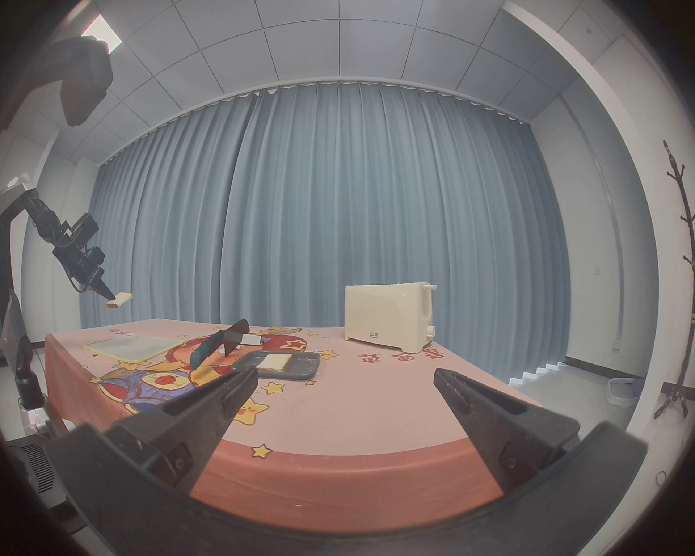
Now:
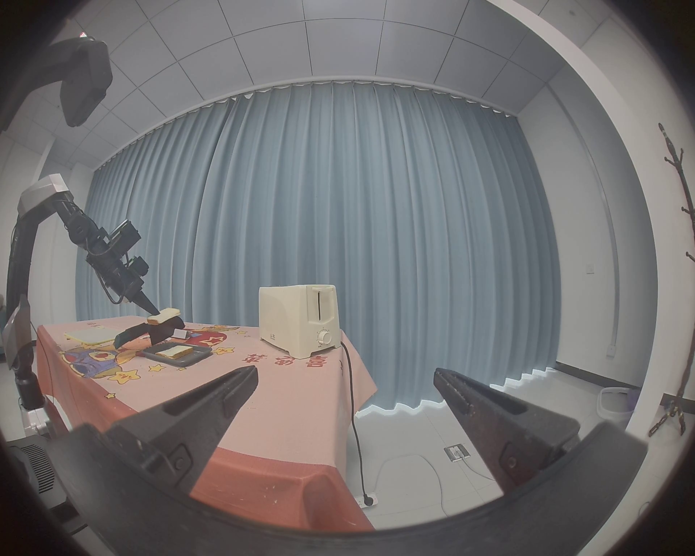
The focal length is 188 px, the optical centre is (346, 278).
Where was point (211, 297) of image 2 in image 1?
[241, 297]
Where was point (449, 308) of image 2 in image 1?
[477, 306]
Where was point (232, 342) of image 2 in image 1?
[320, 345]
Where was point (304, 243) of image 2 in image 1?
[343, 242]
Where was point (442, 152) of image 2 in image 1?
[467, 157]
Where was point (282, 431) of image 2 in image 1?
hidden
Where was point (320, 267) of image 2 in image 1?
[357, 266]
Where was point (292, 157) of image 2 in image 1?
[325, 155]
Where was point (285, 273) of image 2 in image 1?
[322, 272]
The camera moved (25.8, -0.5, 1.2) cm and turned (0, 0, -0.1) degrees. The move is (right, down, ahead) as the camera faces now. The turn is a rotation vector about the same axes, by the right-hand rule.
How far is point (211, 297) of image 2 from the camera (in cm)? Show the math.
Match in image 1: (241, 297)
Lens distortion: too large to triangulate
Estimated depth ≈ 121.9 cm
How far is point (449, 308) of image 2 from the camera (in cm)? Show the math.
Match in image 1: (477, 306)
Lens distortion: too large to triangulate
Estimated depth ≈ 122.4 cm
